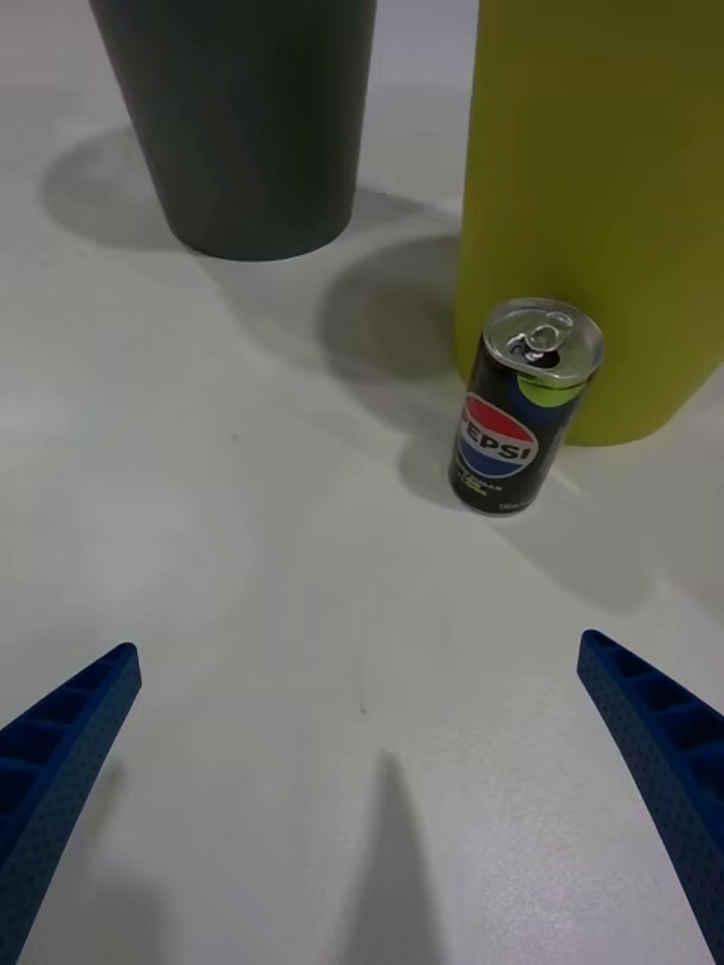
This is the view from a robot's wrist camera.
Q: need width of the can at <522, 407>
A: 4.8 cm.
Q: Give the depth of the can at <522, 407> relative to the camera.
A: 25.2 cm.
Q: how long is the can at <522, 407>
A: 11.2 cm.
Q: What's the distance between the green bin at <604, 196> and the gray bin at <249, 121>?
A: 23.8 cm.
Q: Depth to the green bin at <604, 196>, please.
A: 23.1 cm.
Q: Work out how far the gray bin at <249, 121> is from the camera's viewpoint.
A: 36.3 cm.
